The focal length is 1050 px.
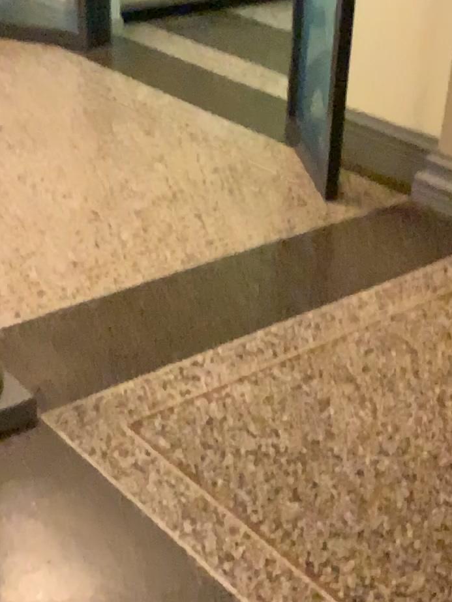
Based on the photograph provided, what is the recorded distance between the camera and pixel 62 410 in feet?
10.1

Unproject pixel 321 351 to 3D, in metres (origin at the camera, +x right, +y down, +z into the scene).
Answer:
(0.31, 0.17, 3.42)

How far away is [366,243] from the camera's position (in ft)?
13.8

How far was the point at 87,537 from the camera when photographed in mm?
2591

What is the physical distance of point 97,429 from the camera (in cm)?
299

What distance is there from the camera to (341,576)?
2479 mm

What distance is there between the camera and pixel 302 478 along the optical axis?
2806 mm

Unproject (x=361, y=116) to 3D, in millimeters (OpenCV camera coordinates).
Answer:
(635, -864, 4941)

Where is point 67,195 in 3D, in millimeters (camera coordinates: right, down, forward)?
(-690, -461, 4584)

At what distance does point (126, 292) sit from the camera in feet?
12.2

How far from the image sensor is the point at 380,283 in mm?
3887

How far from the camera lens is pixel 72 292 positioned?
12.2ft
